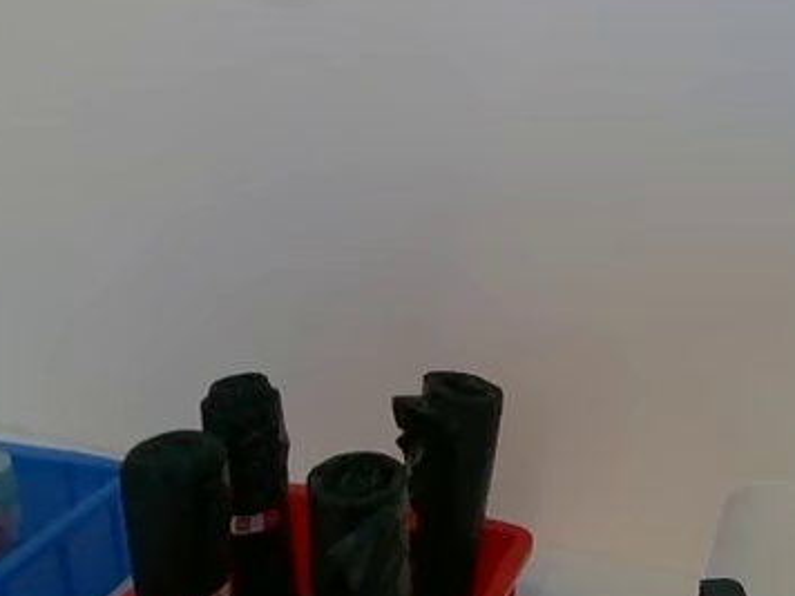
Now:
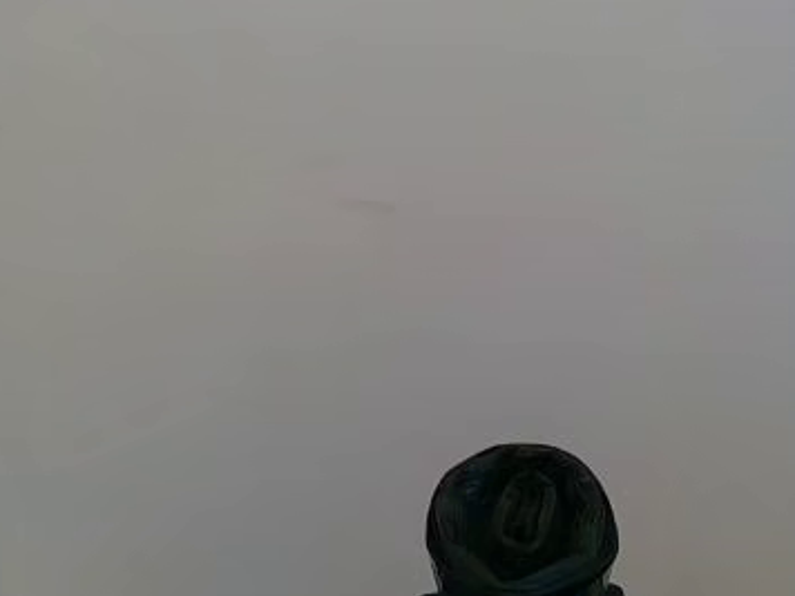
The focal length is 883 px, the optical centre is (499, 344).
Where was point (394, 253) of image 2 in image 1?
[301, 41]
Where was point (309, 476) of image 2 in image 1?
[241, 250]
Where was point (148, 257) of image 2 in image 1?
[63, 61]
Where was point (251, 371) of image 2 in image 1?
[177, 161]
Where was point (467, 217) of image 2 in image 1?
[365, 5]
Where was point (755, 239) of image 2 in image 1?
[607, 11]
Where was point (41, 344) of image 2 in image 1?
out of view
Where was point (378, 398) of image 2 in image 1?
[298, 174]
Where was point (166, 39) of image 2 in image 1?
out of view
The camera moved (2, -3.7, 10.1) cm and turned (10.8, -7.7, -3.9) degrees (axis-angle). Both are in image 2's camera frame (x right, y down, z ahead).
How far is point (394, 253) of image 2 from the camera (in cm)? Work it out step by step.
Match in image 1: (301, 41)
Lens distortion: small
With the camera's turn undone = (301, 41) rotated by (-10.8, 7.7, 3.9) degrees = (443, 214)
Disparity in x = 443 − 394 = 49 px
Pixels from centre = 443 − 499 = -56 px
Depth = (focal length × move right − pixels from centre × move ahead) ÷ disparity = (883 × 2 − (-56) × 10.1) ÷ 49 = (1766 − (-565.6)) ÷ 49 = 2331.6 ÷ 49 = 47.6 cm
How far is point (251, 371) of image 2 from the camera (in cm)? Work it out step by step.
Match in image 1: (177, 161)
Lens distortion: small
With the camera's turn undone = (177, 161) rotated by (-10.8, 7.7, 3.9) degrees = (318, 318)
Disparity in x = 318 − 251 = 67 px
Pixels from centre = 318 − 499 = -181 px
Depth = (focal length × move right − pixels from centre × move ahead) ÷ disparity = (883 × 2 − (-181) × 10.1) ÷ 67 = (1766 − (-1828.1)) ÷ 67 = 3594.1 ÷ 67 = 53.6 cm
